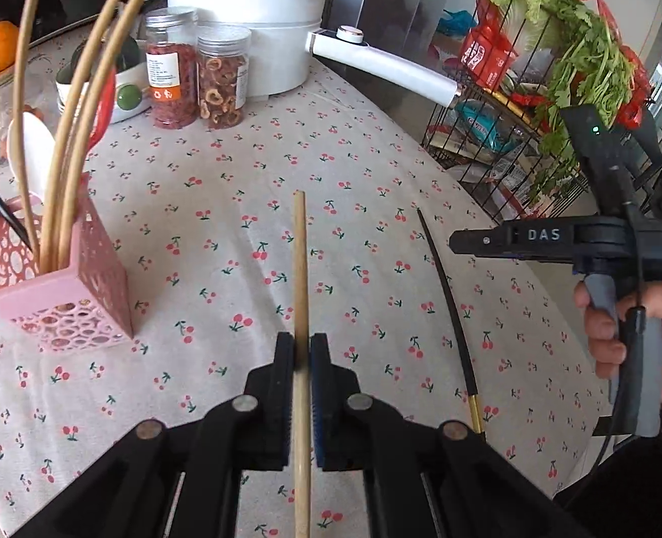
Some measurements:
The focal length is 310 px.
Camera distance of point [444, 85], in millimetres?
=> approximately 326 mm
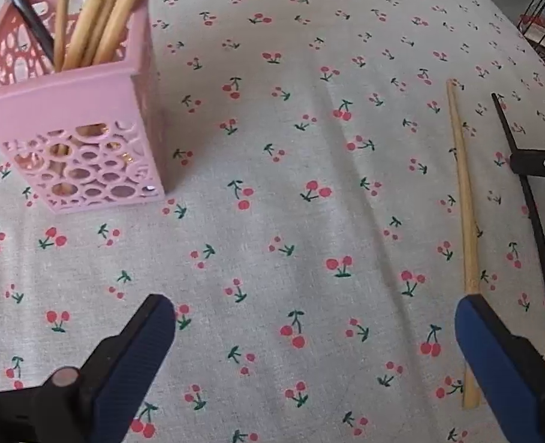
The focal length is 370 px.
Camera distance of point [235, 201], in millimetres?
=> approximately 198 mm
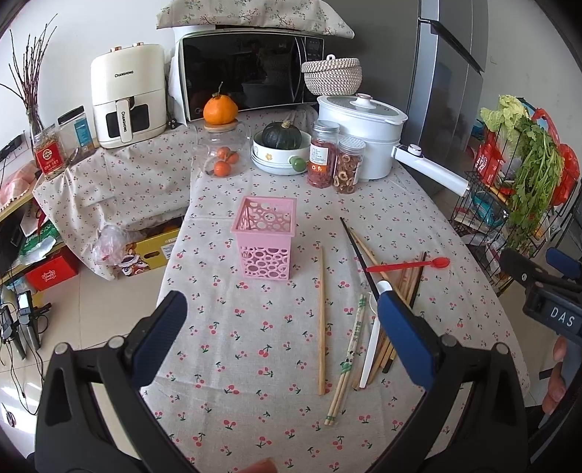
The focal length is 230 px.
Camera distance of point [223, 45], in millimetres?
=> approximately 408 mm
